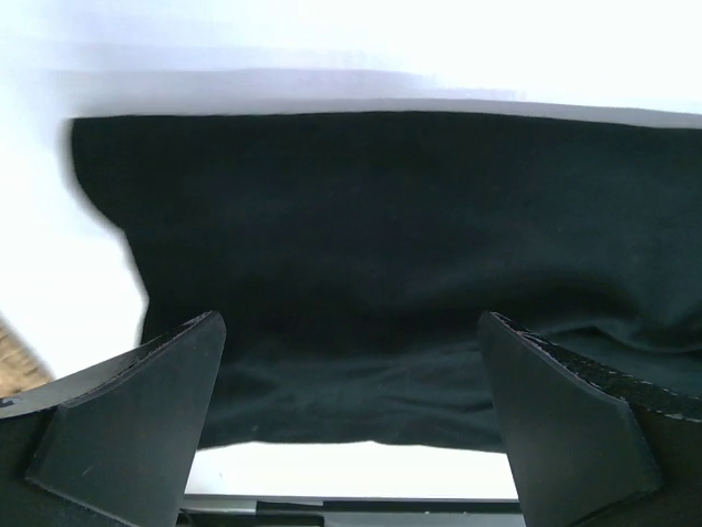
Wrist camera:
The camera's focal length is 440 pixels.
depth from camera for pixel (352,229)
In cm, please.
Estimated at 17.0 cm.
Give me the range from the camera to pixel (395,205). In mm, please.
Close to 163 mm.
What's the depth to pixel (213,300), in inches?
Close to 7.7 in.
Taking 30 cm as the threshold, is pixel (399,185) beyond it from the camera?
No
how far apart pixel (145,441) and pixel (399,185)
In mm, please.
~111 mm
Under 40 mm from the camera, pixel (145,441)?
No
